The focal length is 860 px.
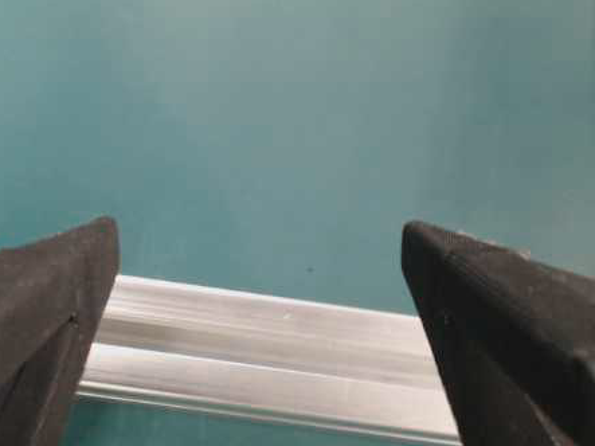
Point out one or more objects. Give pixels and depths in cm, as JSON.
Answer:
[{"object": "rail", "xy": [265, 344], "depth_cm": 22.4}]

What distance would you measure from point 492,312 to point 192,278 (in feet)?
0.469

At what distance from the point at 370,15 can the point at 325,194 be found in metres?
0.068

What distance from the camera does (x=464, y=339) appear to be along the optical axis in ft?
0.470

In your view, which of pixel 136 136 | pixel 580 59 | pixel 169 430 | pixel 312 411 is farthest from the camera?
pixel 580 59

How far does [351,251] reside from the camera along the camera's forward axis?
0.264 m

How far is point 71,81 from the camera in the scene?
10.67 inches

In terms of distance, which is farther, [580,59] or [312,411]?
[580,59]

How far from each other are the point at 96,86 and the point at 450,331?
16.7 cm

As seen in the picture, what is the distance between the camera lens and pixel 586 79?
29.3 cm

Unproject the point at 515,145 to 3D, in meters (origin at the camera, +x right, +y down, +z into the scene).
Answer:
(0.070, -0.025, 0.282)

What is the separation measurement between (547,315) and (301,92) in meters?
0.180

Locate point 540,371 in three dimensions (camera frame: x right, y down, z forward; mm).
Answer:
(31, 19, 110)

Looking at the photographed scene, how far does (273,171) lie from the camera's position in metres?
0.269

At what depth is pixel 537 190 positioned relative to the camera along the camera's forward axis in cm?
27.8

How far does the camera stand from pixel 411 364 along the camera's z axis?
0.227 m

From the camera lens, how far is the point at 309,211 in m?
0.266

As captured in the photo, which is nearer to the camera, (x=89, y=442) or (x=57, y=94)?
(x=89, y=442)
